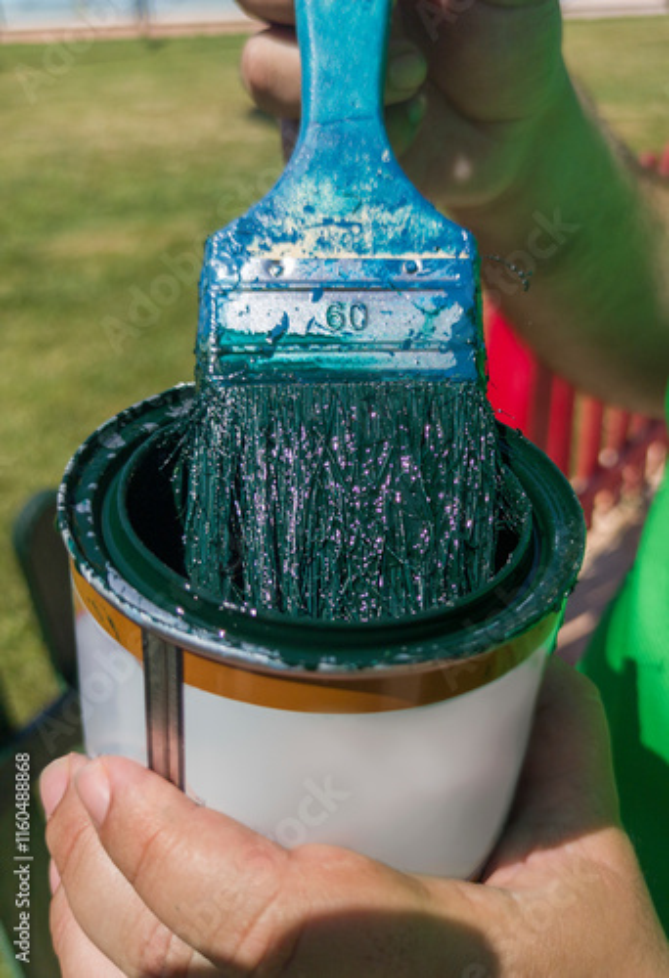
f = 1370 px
The distance of the metal ferrule @ <339, 319> from the paint can @ <310, 683> is about 3.4 in.
The paint can measures 3.8 in across.
Measured end to end, the metal ferrule is approximately 2.4 in.
